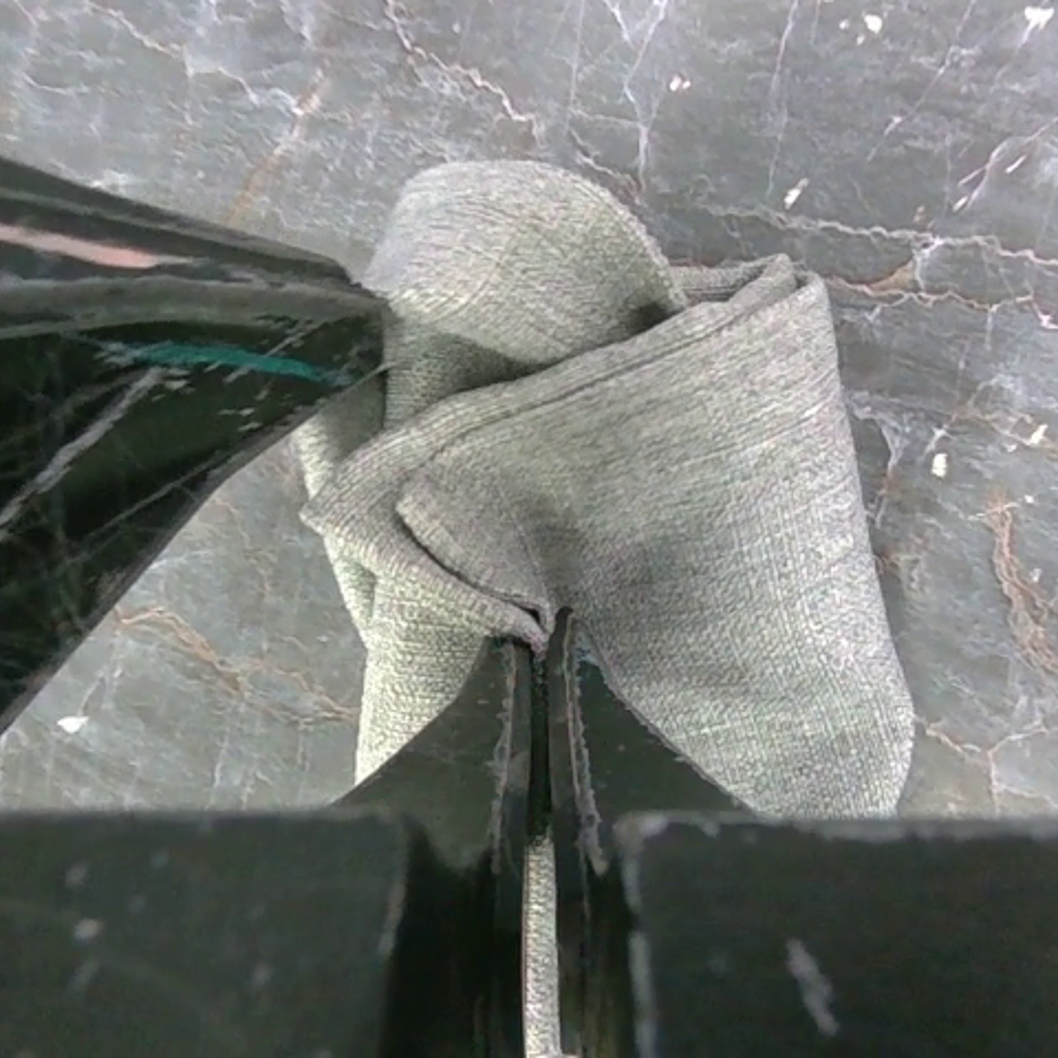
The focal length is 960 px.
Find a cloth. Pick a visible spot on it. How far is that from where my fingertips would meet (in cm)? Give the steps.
Where the fingertips would meet: pixel (544, 639), depth ≈ 15.0 cm
Cloth: pixel (589, 461), depth ≈ 14.3 cm
Forward = object depth - fingertip depth = 14.3 - 15.0 = -0.7 cm
Right of the fingertips ≈ 0.7 cm
Down from the fingertips ≈ -2.7 cm
Distance = √(forward² + right² + down²) = √((-0.7)² + 0.7² + (-2.7)²) = 2.9 cm
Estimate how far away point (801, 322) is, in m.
0.141
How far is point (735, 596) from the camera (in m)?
0.147
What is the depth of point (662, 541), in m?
0.146
